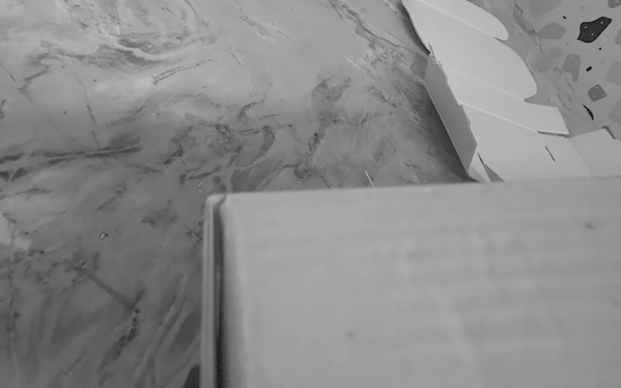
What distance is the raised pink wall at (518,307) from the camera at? 7.0 centimetres
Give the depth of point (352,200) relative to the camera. 7.9 centimetres
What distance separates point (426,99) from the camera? 45.1 centimetres
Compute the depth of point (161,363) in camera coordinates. 20.3 centimetres
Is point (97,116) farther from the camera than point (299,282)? yes
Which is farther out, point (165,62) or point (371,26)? point (371,26)
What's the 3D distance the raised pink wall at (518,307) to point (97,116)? 22.1 centimetres
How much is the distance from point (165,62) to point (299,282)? 24.2 centimetres
